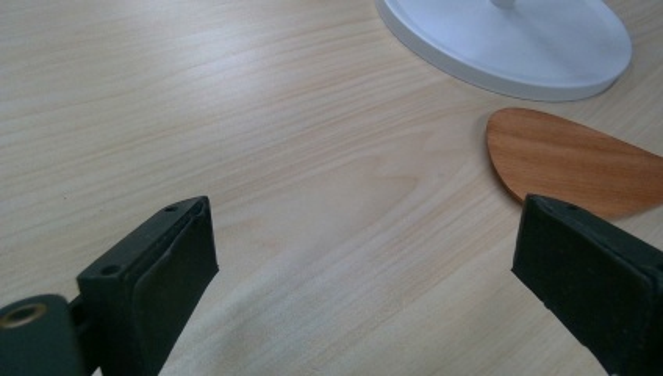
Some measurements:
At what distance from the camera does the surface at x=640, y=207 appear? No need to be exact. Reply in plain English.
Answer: About 18 cm.
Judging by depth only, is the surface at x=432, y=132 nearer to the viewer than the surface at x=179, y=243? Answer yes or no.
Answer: No.
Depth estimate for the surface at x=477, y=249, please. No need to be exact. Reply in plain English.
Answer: 16 cm or so.
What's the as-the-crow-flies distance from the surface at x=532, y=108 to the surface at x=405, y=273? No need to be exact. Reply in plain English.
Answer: It comes to 15 cm.
